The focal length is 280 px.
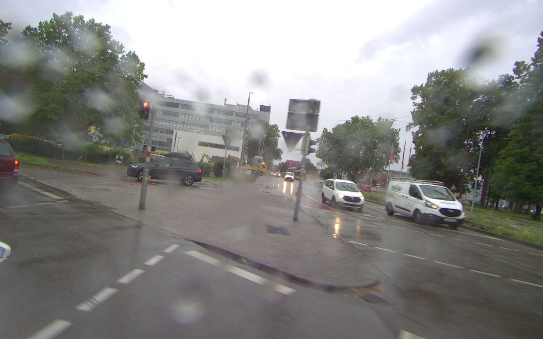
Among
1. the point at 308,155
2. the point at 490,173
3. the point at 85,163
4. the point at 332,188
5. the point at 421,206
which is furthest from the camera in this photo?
the point at 490,173

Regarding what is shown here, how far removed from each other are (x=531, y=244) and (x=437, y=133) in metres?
45.4

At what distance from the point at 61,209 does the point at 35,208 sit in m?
0.56

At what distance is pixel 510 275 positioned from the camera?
620cm

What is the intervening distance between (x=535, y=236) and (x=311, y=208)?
9.10 meters

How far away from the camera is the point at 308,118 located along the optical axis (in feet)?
34.1

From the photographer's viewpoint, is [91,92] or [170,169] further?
[91,92]

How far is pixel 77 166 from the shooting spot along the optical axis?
23.6 meters

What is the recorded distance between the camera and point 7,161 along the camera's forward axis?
6.74 metres

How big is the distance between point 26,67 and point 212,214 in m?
31.8

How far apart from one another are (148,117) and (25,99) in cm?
2938

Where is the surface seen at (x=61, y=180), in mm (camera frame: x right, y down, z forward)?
(-9286, 141, 12252)

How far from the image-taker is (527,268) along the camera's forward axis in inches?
275

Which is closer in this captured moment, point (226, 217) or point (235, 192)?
point (226, 217)

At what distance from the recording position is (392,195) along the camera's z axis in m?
16.3

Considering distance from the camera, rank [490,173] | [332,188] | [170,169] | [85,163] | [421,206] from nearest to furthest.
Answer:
[421,206]
[332,188]
[170,169]
[85,163]
[490,173]

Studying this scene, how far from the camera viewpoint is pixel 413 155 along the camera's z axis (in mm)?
57835

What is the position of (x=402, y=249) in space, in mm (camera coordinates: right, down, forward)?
(3502, 1878, 7559)

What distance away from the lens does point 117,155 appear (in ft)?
84.4

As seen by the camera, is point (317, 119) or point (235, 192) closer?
point (317, 119)

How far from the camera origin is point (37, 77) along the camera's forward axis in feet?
96.3

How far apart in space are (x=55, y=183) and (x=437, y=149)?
1970 inches

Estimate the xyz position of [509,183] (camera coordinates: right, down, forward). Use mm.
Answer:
(26114, 635, 30821)
